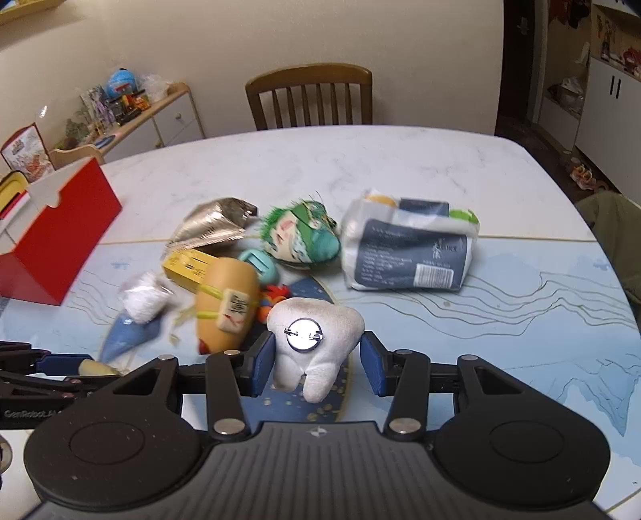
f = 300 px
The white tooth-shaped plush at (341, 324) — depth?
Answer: 13.5 centimeters
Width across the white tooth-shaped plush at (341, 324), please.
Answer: 3.8 centimeters
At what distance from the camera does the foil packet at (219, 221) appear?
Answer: 28.2 centimeters
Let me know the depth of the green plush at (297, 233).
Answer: 25.8 centimeters
